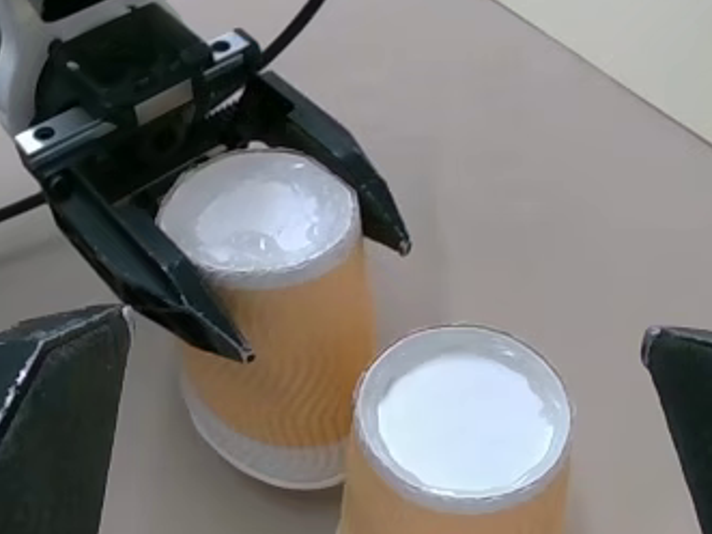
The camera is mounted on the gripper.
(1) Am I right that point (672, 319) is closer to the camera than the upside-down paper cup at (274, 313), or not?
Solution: No.
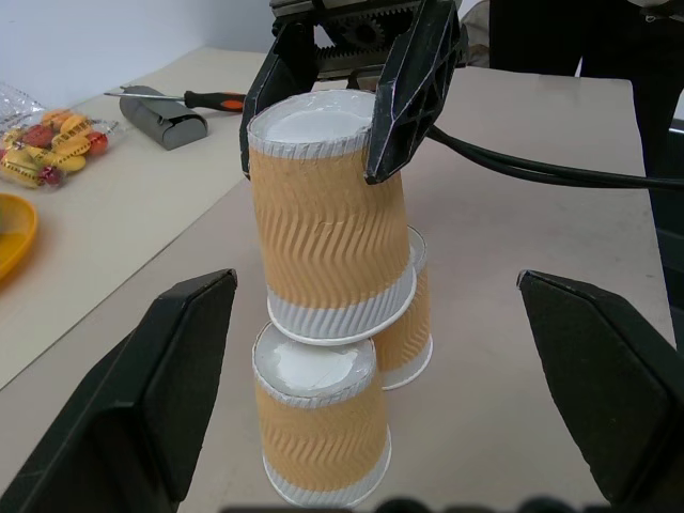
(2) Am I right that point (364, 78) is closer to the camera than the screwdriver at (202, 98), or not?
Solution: Yes.
